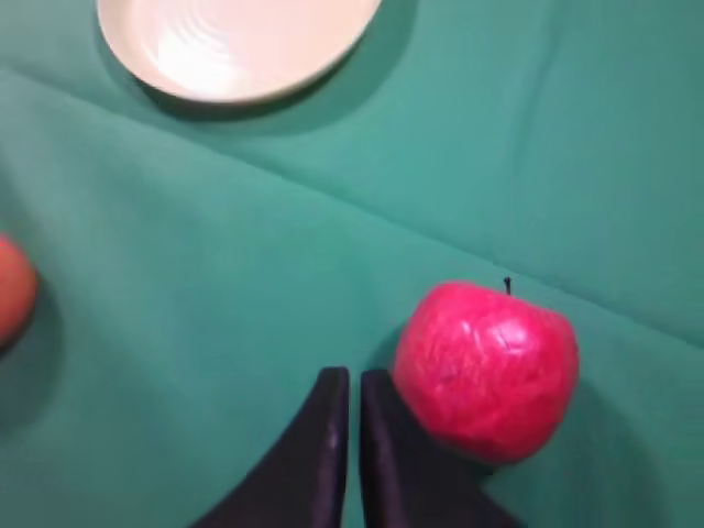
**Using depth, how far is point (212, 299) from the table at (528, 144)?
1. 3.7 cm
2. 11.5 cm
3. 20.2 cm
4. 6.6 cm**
3

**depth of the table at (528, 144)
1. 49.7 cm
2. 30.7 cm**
2

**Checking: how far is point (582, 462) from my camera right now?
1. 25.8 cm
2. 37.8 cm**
1

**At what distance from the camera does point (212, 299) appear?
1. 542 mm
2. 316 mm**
2

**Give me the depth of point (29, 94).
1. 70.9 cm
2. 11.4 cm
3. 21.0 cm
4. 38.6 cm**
4

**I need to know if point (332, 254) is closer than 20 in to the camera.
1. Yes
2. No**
1

